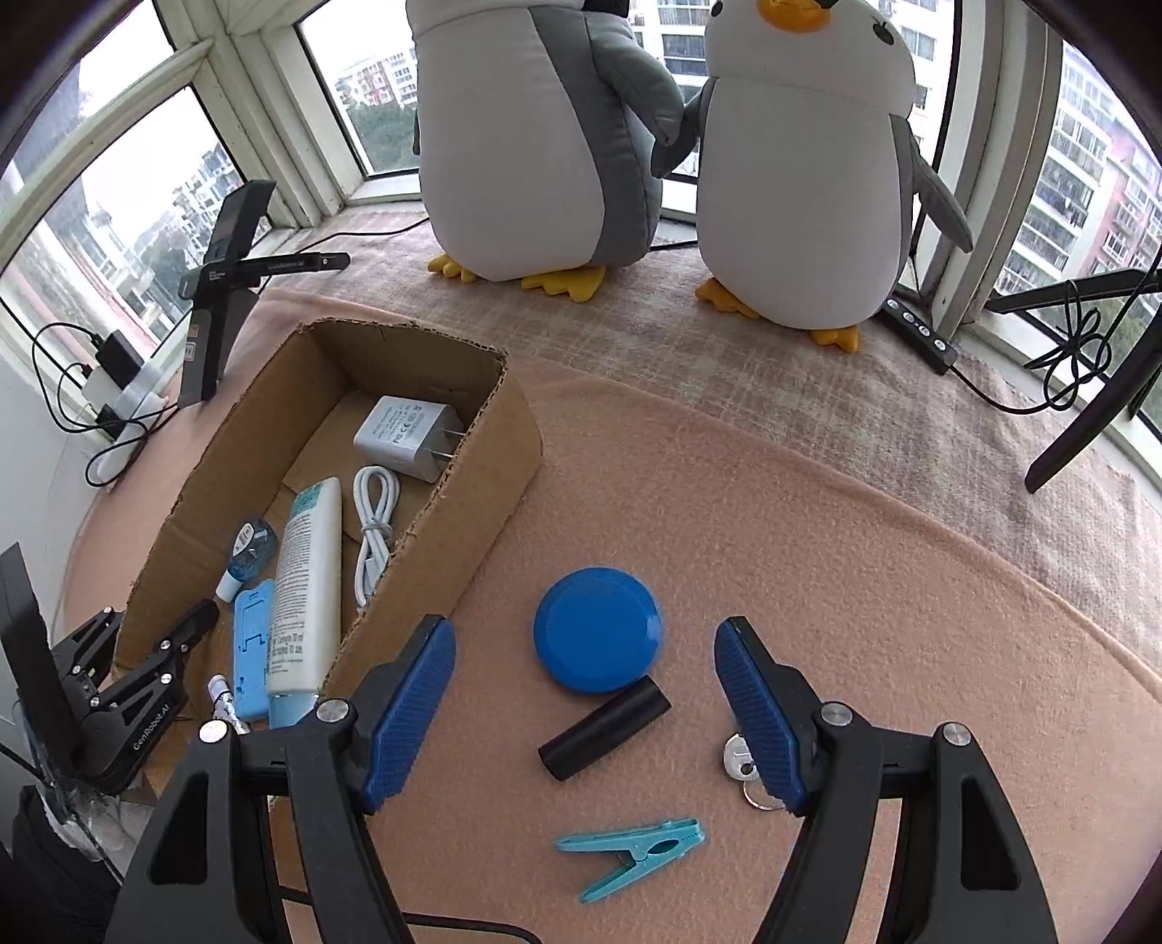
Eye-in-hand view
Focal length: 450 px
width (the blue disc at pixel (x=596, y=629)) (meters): 0.050
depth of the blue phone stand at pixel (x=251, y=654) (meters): 0.181
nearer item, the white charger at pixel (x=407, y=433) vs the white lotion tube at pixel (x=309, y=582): white lotion tube
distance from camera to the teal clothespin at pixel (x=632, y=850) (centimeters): 12.7
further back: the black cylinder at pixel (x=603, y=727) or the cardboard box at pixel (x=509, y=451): cardboard box
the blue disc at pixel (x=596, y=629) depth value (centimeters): 16.6
